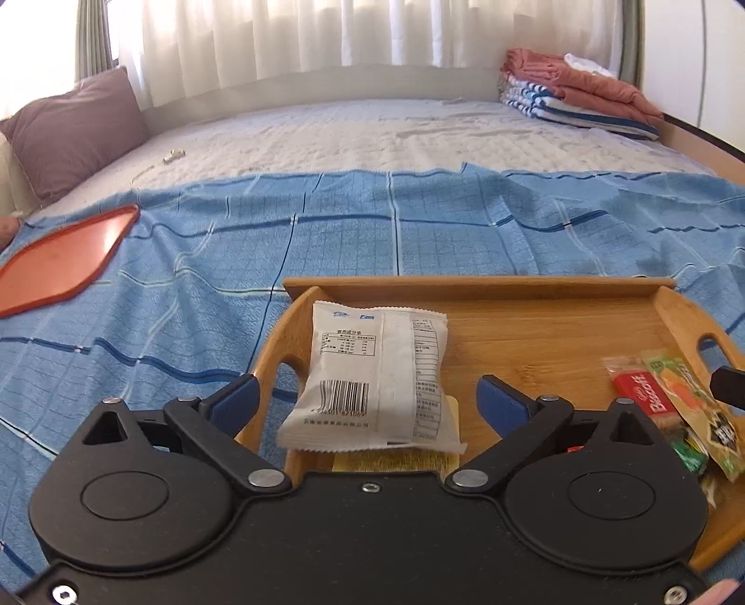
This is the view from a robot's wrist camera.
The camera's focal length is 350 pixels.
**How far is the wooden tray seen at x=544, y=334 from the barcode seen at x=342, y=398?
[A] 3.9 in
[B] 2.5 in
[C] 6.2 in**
C

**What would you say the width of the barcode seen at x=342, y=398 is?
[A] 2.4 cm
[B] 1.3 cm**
A

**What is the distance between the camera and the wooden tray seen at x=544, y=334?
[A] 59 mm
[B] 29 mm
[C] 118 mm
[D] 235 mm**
D

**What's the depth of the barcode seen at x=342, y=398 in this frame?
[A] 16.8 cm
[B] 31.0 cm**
A

